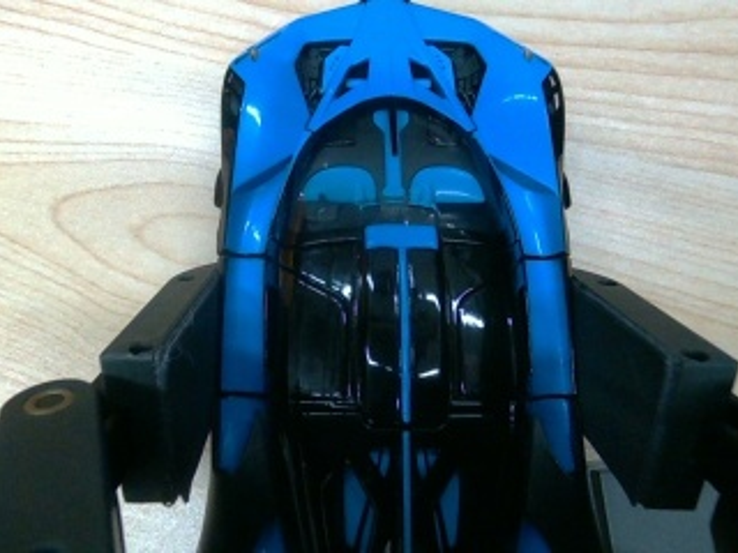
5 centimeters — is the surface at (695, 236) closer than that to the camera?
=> Nope
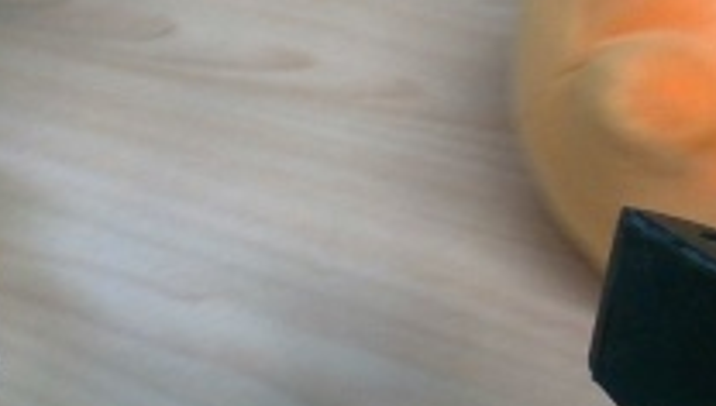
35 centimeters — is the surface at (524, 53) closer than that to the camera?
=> Yep
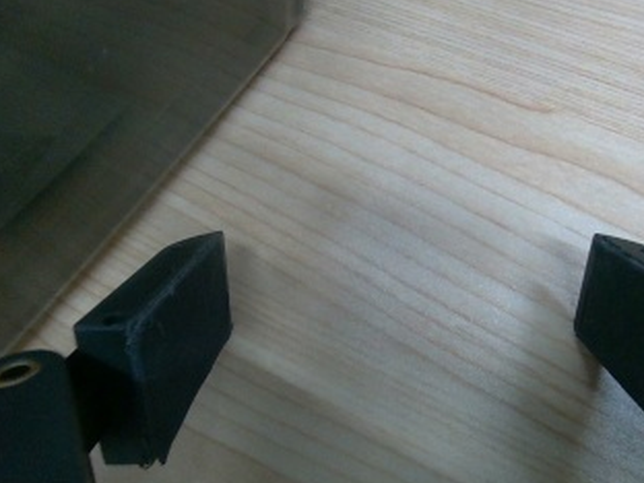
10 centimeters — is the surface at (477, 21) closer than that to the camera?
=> Nope
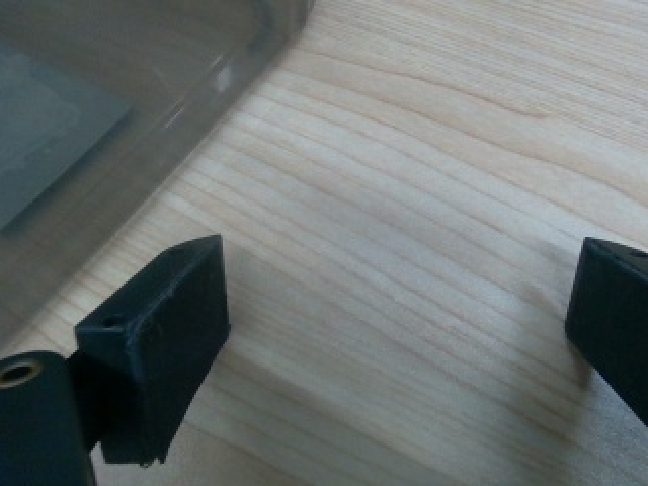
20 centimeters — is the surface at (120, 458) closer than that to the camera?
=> Yep
